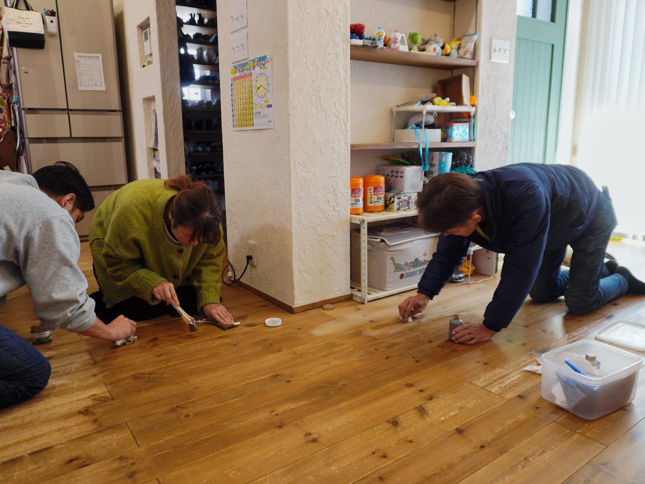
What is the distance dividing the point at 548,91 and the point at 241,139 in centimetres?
287

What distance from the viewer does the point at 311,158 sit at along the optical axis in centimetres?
229

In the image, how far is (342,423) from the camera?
1.41m

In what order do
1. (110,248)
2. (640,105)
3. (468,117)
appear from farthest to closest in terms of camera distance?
(640,105) → (468,117) → (110,248)

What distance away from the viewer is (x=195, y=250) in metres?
2.17

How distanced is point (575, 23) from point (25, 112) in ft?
15.0

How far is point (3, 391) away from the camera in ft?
4.72

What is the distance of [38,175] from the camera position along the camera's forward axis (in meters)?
1.77

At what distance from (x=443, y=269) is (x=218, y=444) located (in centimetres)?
119

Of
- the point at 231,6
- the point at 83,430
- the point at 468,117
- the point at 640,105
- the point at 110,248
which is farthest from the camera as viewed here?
the point at 640,105

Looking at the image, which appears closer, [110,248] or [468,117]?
[110,248]

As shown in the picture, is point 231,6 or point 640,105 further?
point 640,105

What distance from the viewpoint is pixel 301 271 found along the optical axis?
92.6 inches

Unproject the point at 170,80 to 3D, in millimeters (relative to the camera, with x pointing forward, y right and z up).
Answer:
(3453, -1102, 1169)

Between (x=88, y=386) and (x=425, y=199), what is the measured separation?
1.35 metres

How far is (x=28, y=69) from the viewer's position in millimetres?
3720

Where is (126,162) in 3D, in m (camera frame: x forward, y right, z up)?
(4.33, -1.79, 0.72)

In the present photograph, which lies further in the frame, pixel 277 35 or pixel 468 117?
pixel 468 117

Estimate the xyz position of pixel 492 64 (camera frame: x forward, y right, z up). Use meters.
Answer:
(3.00, 1.07, 1.11)

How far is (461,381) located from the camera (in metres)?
1.65

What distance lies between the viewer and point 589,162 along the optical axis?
4.13 m

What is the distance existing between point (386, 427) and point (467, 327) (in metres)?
0.72

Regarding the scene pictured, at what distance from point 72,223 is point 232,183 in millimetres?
1316
